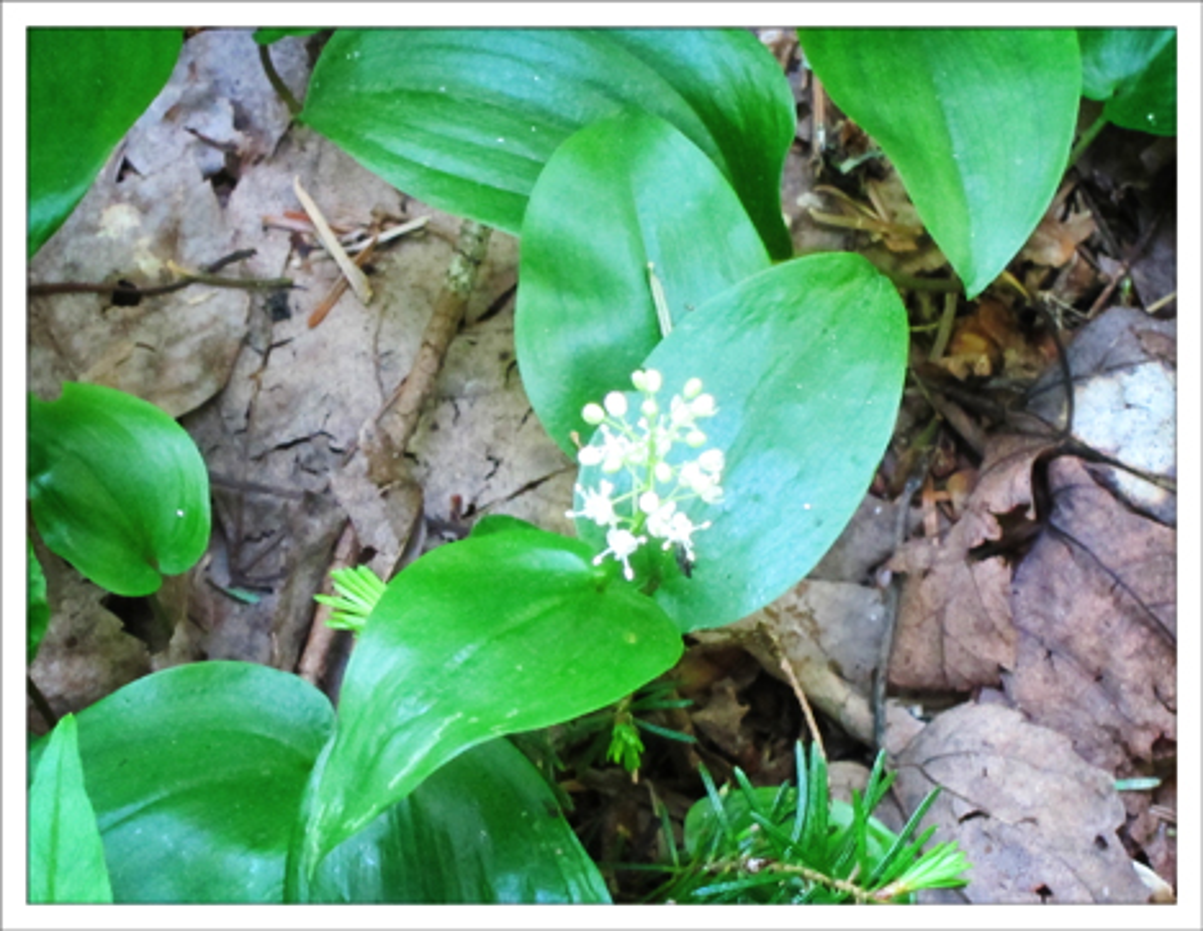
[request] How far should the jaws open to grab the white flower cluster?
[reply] 0.017 m.
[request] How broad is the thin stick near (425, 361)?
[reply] 0.004 m.
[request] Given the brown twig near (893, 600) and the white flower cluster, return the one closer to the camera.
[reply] The white flower cluster.
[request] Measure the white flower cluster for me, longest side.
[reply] 0.024 m.
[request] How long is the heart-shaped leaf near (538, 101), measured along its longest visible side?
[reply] 0.068 m.
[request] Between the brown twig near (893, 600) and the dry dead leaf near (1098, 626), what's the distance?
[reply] 0.029 m.
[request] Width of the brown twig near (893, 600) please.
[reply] 0.002 m.
